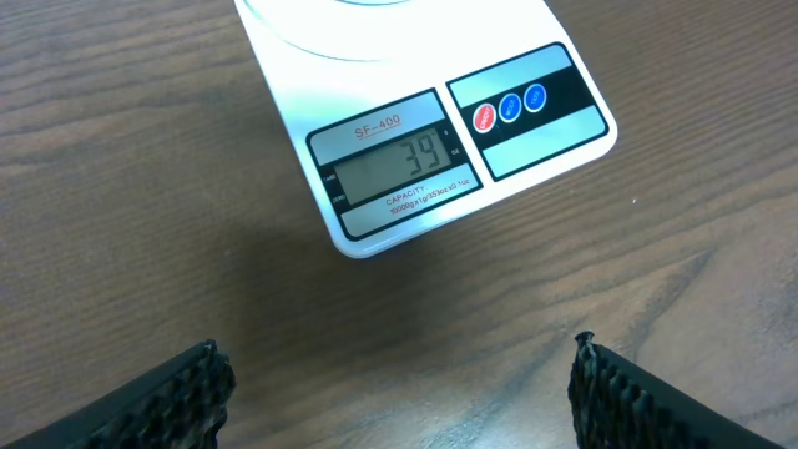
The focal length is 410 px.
length estimate for the display at (414,156) - 5 centimetres.
the display at (414,156) breadth - 2 centimetres.
sensor-to-scale at (442,105) distance - 20 centimetres.
